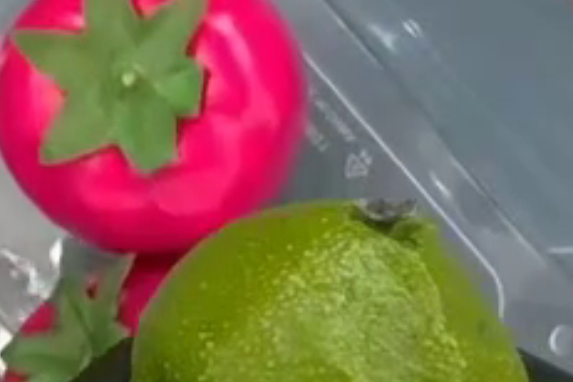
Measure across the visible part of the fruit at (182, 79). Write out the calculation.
Physical size ≈ 6.3 cm
Opposite edges: (14, 173), (285, 22)
Size in the image = sqrt((285 - 14)^2 + (173 - 22)^2) = 310 px
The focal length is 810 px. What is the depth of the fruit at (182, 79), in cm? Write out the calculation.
Distance = focal length * physical size / size in the image = 810 * 6.3 / 310 = 16.5 cm
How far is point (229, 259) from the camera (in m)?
0.084
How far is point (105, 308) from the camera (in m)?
0.167
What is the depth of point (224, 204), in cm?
16.4
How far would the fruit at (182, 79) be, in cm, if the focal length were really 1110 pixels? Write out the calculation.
Distance = focal length * physical size / size in the image = 1110 * 6.3 / 310 = 22.6 cm
